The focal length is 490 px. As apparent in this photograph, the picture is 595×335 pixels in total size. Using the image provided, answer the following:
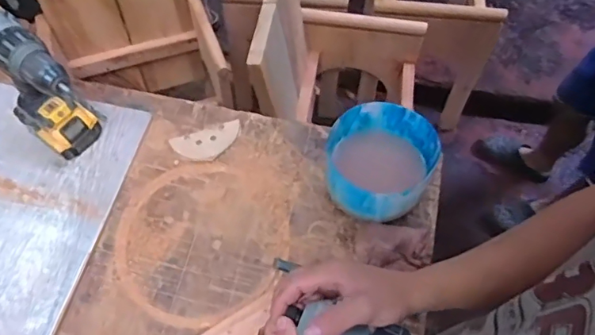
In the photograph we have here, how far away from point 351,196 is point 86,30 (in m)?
1.173

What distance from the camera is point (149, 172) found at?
2.648 feet

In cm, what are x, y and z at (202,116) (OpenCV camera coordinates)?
(-16.9, -9.0, 86.5)

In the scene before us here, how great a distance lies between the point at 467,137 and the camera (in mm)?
2005

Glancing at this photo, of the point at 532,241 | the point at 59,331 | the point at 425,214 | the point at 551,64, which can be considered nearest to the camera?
the point at 532,241

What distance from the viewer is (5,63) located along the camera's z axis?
23.68 inches

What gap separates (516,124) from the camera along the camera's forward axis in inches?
83.34

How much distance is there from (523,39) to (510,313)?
227.4cm

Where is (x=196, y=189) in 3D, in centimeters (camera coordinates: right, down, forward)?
(-16.5, 3.6, 79.8)

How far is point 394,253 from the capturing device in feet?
2.381

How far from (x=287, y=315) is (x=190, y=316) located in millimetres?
271

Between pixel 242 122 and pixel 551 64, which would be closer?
pixel 242 122

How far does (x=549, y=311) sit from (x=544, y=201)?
1.643 metres

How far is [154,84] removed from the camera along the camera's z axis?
171.3 cm

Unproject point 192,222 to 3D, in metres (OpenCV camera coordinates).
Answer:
(-0.166, 0.087, 0.770)

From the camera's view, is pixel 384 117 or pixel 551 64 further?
pixel 551 64

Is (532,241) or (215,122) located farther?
(215,122)

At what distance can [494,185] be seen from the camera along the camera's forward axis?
188.7 cm

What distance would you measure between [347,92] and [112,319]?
178.0cm

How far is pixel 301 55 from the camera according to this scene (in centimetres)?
146.9

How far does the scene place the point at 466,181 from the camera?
74.38 inches

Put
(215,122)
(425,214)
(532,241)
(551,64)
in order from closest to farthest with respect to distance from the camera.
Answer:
(532,241), (425,214), (215,122), (551,64)

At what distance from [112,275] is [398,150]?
511 mm
